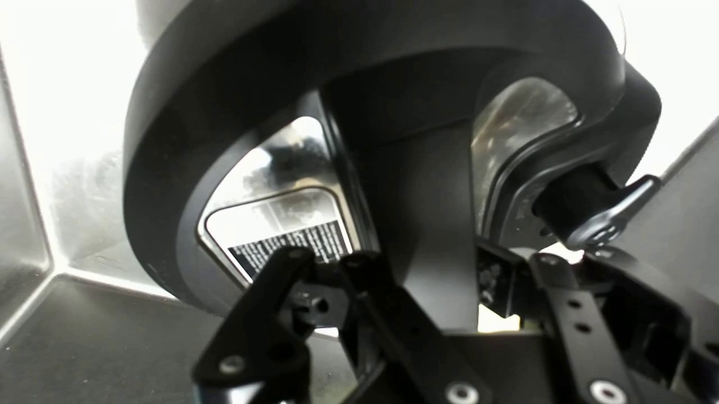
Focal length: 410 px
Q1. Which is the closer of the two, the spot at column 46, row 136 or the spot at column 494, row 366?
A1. It's the spot at column 494, row 366.

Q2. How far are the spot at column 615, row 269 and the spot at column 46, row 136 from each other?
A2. 32 cm or so.

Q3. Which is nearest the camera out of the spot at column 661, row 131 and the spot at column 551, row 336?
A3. The spot at column 551, row 336 is closest.

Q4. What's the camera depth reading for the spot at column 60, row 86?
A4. It's roughly 24 cm from the lens.

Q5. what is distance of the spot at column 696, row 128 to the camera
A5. Estimated at 24 cm.

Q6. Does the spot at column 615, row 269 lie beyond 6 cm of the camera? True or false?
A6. true

